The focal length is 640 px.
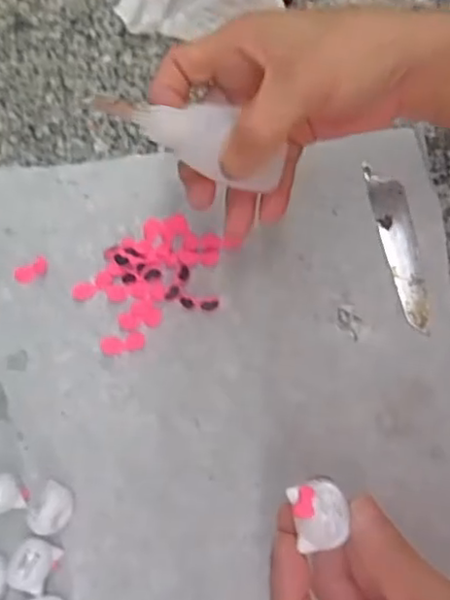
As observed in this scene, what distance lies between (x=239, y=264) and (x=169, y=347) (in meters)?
0.062

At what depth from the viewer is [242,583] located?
336 mm

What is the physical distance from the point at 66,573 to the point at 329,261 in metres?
0.224

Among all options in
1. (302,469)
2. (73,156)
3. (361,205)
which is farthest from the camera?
(73,156)

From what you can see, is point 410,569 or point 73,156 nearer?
point 410,569

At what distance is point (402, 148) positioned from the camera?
380 mm

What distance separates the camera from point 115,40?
43.2 cm

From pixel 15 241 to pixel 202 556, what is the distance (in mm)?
215

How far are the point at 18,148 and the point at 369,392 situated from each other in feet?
0.865

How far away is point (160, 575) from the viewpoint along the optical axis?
1.134 ft

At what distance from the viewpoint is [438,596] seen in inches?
8.60

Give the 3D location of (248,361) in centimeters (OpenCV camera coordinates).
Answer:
(1.4, 3.5, 36.3)

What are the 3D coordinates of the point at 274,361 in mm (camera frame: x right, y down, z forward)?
(29, 35, 360)

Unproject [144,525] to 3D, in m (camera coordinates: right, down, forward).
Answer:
(-0.042, 0.123, 0.352)

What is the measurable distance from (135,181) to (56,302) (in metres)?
0.087

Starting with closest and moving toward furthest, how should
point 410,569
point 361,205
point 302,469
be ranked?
point 410,569 → point 302,469 → point 361,205

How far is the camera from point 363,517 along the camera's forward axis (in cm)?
23.7

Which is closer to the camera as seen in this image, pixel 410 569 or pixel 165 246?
pixel 410 569

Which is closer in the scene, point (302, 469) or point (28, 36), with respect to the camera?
point (302, 469)

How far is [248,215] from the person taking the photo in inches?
12.15

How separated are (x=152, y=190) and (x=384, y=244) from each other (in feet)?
0.471

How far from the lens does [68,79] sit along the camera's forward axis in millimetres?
430

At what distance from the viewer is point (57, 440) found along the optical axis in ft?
1.212
